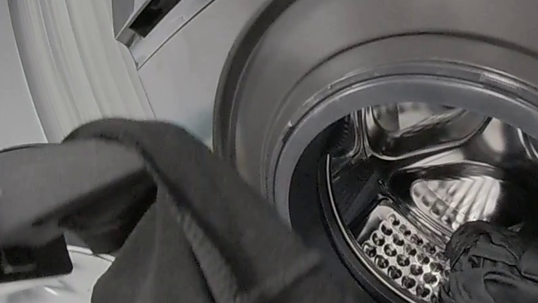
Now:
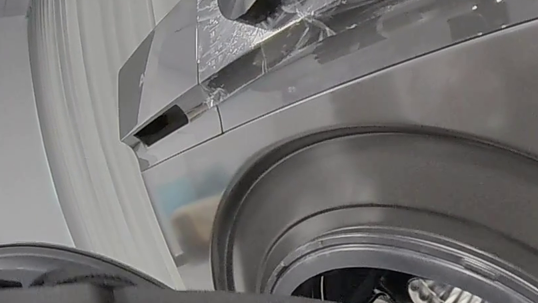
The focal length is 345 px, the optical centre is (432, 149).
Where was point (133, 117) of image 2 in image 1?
[128, 6]
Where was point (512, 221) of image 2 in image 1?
[532, 28]
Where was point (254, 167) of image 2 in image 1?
[259, 20]
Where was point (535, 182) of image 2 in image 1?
out of view
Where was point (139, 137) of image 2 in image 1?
[135, 28]
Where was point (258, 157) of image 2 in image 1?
[264, 7]
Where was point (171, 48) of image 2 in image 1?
out of view
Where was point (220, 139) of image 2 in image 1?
out of view
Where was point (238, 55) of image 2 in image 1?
out of view
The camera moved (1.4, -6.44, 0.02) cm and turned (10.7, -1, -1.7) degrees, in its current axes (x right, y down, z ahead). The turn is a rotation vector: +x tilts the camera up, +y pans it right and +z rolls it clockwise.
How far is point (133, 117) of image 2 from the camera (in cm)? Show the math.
Match in image 1: (128, 6)
Lens distortion: too large to triangulate
Depth ≈ 28.6 cm
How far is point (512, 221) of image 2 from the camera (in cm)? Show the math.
Match in image 1: (532, 28)
Lens distortion: too large to triangulate
Depth ≈ 17.2 cm
